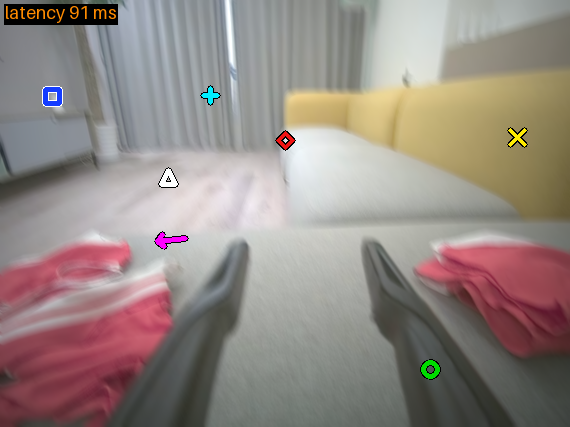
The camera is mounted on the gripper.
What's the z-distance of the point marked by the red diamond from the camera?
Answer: 2.17m
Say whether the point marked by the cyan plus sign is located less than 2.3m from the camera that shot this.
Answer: no
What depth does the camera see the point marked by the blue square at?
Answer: 2.54m
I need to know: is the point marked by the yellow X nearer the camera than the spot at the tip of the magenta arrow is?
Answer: no
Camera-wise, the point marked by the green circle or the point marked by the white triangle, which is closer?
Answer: the point marked by the green circle
